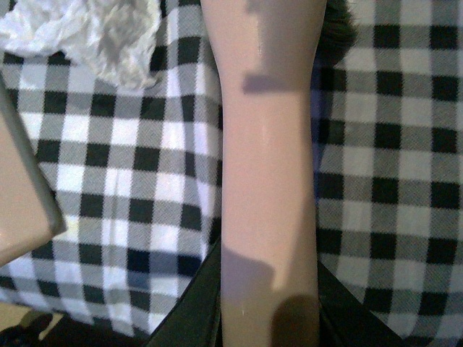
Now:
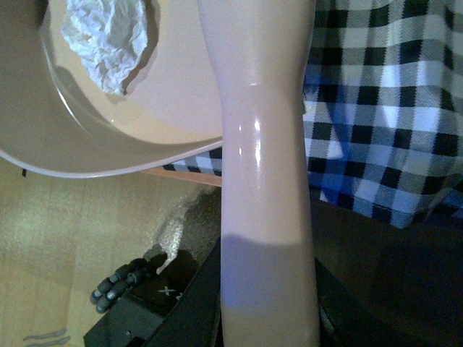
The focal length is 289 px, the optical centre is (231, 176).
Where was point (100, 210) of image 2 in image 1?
out of view
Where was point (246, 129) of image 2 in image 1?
moved
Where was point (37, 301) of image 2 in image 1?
out of view
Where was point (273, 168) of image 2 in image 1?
moved
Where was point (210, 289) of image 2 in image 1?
on the gripper
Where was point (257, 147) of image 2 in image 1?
moved
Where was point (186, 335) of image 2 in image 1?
on the gripper
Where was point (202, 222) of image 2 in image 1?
hidden
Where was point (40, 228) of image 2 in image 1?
out of view
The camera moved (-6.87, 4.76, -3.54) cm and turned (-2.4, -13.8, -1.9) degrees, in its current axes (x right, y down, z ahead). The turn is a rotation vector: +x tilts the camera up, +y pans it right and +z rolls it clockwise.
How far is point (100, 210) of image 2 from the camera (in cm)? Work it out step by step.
Match in image 1: out of view, so can't triangulate
Depth by eye: about 72.0 cm
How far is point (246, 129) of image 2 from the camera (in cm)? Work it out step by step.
Match in image 1: it moved, so can't triangulate
Depth by eye: about 7.6 cm
